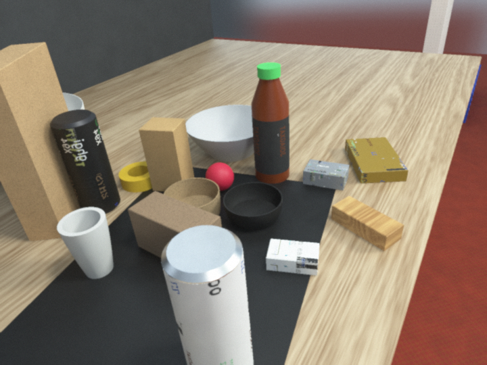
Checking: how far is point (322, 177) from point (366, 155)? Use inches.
3.5 inches
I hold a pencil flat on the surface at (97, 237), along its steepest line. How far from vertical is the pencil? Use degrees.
5°
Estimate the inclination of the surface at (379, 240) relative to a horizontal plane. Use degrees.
90°
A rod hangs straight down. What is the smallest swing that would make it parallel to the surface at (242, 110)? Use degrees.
23°
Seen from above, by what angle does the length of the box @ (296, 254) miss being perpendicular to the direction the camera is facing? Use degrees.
12°
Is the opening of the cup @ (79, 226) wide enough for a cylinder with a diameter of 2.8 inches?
no
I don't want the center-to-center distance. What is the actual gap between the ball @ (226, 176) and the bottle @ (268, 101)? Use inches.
1.4 inches
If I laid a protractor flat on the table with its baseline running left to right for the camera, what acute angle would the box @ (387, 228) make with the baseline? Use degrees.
53°
